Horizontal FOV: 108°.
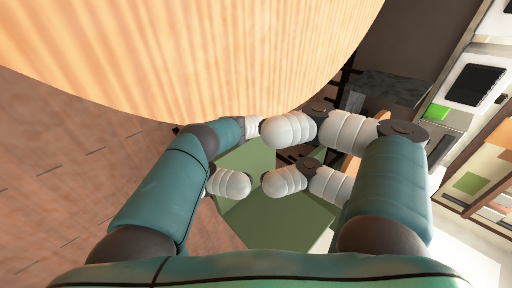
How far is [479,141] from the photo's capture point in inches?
96.53

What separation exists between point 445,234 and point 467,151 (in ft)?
4.63

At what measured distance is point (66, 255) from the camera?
106.6 centimetres

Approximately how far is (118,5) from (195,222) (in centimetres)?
180.6

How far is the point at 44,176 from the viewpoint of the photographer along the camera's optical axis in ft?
2.75

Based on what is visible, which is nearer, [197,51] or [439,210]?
[197,51]

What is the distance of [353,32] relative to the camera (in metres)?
0.64

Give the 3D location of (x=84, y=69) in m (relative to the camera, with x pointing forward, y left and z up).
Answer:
(0.231, 0.210, 0.091)

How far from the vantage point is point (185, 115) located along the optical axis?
35.3 centimetres

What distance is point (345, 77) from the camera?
2415mm

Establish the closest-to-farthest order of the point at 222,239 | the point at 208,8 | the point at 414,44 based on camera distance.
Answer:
the point at 208,8 < the point at 414,44 < the point at 222,239

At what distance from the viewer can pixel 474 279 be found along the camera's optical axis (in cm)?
255.6

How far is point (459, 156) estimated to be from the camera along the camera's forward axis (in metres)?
2.68

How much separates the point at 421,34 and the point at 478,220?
3047 mm

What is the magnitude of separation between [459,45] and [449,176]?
7.366 ft

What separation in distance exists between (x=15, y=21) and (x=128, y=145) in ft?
3.17

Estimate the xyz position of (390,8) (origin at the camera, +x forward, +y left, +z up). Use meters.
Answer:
(1.811, -1.292, 1.302)

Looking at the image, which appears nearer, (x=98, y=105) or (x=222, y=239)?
(x=98, y=105)

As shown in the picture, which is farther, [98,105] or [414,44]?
[414,44]

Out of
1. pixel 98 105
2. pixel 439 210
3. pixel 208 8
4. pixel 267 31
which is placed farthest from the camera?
pixel 439 210

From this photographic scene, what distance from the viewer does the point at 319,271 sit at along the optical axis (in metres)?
0.03

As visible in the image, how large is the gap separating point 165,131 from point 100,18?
985 millimetres

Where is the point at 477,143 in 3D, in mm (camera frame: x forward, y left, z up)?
(2475, -2907, 7)
